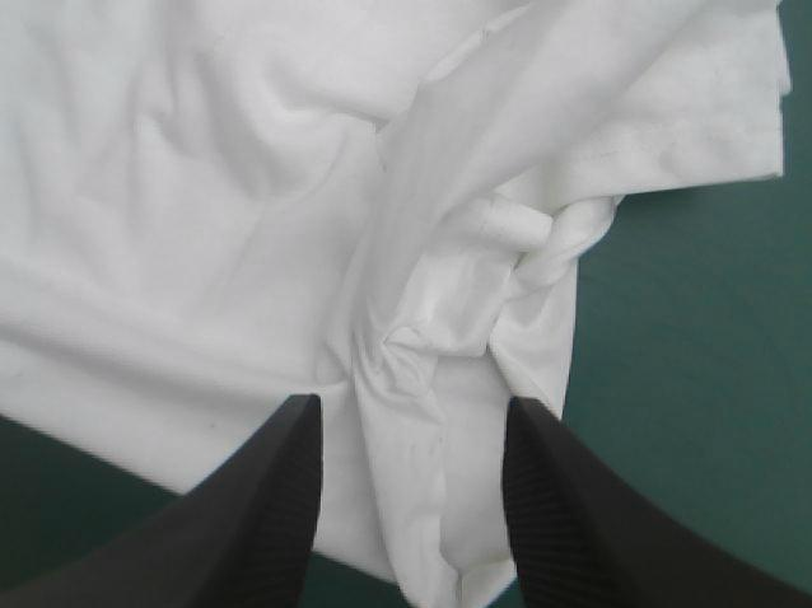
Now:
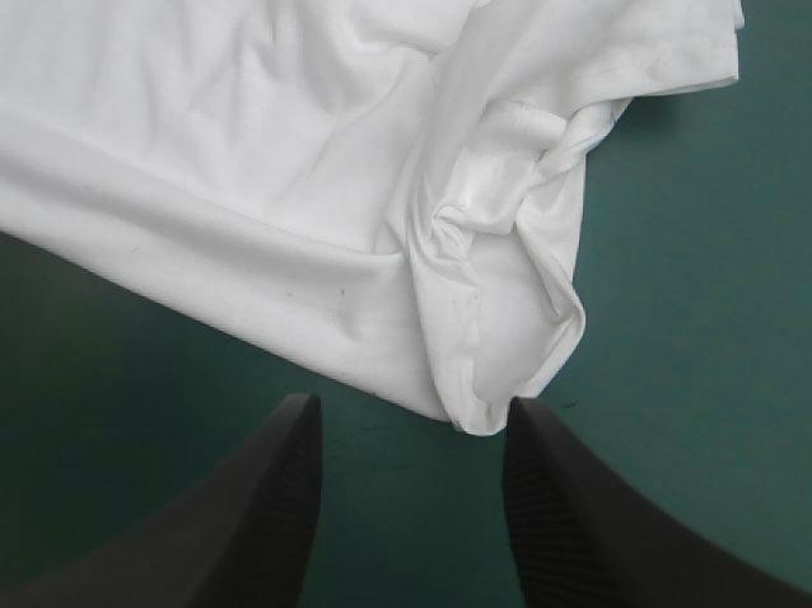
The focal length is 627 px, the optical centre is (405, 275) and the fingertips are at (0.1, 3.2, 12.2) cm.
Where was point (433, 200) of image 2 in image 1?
[381, 326]
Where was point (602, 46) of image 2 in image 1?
[600, 123]
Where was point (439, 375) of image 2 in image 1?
[395, 551]
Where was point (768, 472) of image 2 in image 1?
out of view
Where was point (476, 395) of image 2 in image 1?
[444, 556]
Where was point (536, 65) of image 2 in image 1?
[507, 167]
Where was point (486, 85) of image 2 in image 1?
[441, 197]
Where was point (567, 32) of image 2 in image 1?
[547, 124]
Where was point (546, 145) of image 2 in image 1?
[526, 249]
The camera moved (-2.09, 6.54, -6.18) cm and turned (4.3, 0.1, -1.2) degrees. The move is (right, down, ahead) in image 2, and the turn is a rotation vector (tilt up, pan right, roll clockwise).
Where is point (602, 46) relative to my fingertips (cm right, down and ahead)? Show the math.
Match in image 1: (600, 123)
Lens distortion: small
With the camera's turn undone = (600, 123) rotated by (-4.3, -0.1, 1.2) degrees = (599, 176)
Disparity in y = 176 - 46 = 130 px
Pixels from centre = 176 - 275 = -99 px
Depth = (focal length * move down - pixels from centre * move ahead) / disparity = (627 * 6.54 - (-99) * (-6.18)) / 130 = (4100.58 - 611.82) / 130 = 3488.76 / 130 = 26.8 cm
Right of the camera = (x - centre x) * depth / focal length = (602 - 405) * 26.8 / 627 = 8.4 cm
Down from the camera = (y - centre y) * depth / focal length = (46 - 275) * 26.8 / 627 = -9.8 cm
Offset = (right, down, depth) - fingertips = (8.4, -9.8, 26.8) - (0.1, 3.2, 12.2) = (8.3, -13.0, 14.6) cm
If I closed now, would that point be between the fingertips? no
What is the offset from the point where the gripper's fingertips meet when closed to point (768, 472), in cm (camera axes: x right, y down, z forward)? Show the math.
Match in image 1: out of view, so can't triangulate
Depth by eye ~ 27.6 cm
Right of the camera ~ 15.8 cm
Down from the camera ~ 8.6 cm
Offset = (right, down, depth) - fingertips = (15.8, 8.6, 27.6) - (0.1, 3.2, 12.2) = (15.7, 5.4, 15.4) cm
If I closed now, would that point be between the fingertips? no
